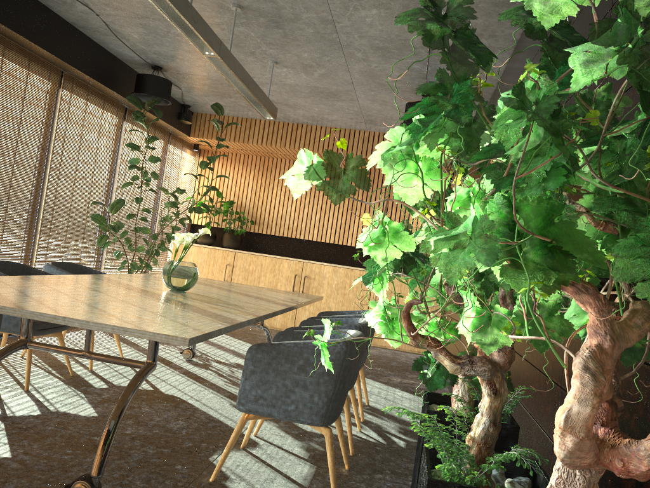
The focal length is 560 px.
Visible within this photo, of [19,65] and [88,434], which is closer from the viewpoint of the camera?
[88,434]

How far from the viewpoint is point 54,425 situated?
377 cm

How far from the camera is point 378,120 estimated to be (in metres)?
8.37

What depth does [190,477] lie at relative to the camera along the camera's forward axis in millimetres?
3262

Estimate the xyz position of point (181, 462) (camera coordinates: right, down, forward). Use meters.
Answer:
(-0.88, 1.34, 3.46)

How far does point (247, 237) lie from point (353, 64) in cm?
526

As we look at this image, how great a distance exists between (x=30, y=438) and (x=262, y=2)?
3.82 metres

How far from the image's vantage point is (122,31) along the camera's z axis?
6.15m

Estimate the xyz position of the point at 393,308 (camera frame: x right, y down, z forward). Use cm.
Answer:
(19, 18, 157)

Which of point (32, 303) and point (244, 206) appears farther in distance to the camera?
point (244, 206)

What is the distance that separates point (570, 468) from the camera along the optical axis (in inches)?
29.6

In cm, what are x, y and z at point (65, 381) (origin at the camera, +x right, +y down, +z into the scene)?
(-223, 118, 483)

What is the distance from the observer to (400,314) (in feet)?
5.18

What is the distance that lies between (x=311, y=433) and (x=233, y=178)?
7.03 metres

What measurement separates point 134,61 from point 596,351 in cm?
743

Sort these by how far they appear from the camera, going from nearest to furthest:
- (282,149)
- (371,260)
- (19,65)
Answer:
1. (371,260)
2. (19,65)
3. (282,149)

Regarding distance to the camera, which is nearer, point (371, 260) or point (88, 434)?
point (371, 260)

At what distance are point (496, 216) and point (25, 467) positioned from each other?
3.22 m

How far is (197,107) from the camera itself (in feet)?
30.2

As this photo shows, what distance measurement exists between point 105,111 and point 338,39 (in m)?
3.63

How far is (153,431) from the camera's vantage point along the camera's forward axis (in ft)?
12.9

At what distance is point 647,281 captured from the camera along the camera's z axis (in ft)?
2.04

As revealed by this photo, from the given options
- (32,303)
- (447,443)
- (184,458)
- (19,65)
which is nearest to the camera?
(447,443)
